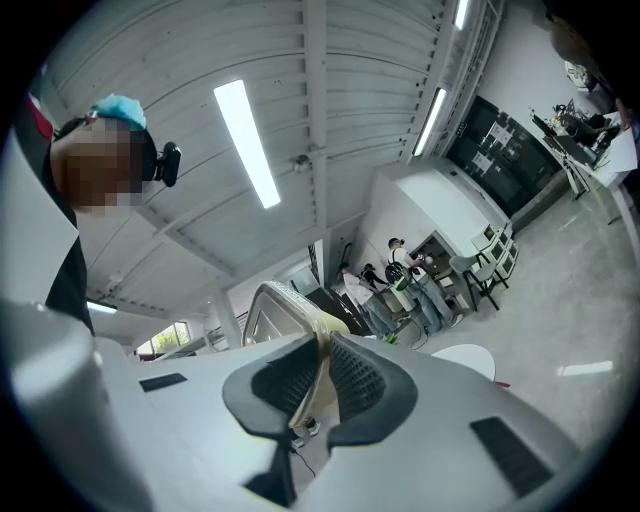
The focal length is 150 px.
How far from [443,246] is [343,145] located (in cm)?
230.3

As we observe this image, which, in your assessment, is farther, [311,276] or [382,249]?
[311,276]

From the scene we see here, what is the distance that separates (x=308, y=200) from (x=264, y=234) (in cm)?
103.5

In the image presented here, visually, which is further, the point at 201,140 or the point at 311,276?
the point at 311,276

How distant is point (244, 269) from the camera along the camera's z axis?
2967 mm

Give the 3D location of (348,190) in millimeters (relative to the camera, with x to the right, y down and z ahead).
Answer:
(524, -1392, 2964)

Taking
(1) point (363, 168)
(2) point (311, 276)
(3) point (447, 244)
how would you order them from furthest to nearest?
(2) point (311, 276) → (1) point (363, 168) → (3) point (447, 244)

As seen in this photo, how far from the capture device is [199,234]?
1.885m

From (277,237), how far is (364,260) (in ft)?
10.935

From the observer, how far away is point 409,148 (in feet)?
8.370

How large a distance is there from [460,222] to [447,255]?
2.509ft

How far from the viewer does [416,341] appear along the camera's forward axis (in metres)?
2.435

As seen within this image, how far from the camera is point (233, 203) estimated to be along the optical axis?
186.8cm

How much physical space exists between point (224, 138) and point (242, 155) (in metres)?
0.511

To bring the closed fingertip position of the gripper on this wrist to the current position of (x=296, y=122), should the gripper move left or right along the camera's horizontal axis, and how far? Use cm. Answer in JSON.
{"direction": "left", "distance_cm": 30.6}

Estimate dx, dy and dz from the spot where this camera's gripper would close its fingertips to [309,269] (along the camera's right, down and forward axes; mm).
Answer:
(-533, 416, 5850)

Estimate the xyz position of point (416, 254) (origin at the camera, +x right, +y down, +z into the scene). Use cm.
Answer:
(193.1, -6.7, 285.5)

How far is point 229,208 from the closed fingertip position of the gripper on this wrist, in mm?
2340

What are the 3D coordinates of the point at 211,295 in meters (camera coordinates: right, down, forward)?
(-2.337, 0.792, 2.711)

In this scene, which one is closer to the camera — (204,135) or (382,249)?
(204,135)

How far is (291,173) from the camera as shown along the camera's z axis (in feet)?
6.559

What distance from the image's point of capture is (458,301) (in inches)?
77.76

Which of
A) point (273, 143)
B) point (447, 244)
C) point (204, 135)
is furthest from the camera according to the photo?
point (447, 244)

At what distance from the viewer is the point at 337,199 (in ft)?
9.918

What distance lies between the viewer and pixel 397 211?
113.17 inches

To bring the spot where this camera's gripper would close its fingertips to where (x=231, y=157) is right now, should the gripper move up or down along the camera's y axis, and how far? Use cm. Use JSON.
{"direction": "up", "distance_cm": 119.1}

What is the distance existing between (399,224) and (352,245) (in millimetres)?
2500
